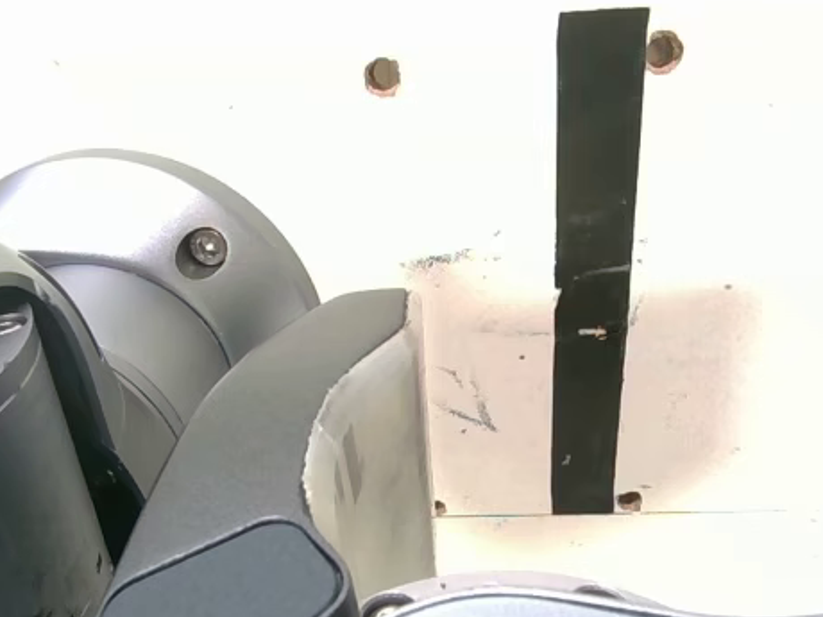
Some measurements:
1. narrower than 1.7 inches, the narrow black strip?
yes
2. Depth estimate for the narrow black strip, please. Use a full sentence.
The distance from the camera to the narrow black strip is 7.3 inches.
